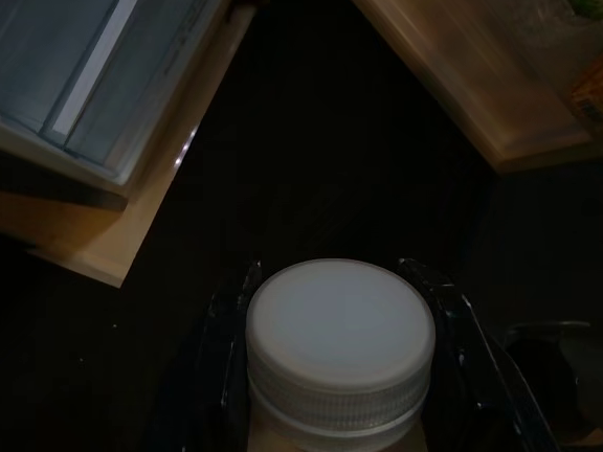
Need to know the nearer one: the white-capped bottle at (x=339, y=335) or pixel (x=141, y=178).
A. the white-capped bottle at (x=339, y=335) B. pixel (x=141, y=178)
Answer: A
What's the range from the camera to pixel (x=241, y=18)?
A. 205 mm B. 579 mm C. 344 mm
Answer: B
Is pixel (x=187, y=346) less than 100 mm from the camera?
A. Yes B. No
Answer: A
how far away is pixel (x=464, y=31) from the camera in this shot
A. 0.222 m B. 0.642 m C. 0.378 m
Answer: B
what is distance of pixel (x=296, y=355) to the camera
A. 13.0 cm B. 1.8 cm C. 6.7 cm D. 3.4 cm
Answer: C
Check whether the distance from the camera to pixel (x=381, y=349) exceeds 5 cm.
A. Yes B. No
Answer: A
